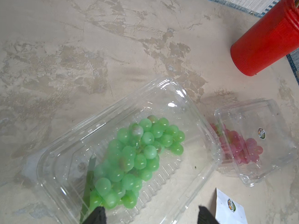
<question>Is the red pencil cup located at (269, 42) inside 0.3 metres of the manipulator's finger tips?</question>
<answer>No.</answer>
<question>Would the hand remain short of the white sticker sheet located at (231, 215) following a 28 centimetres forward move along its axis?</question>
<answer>No.</answer>
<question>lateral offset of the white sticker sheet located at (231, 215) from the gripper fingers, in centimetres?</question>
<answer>About 14.6 centimetres to the right.</answer>
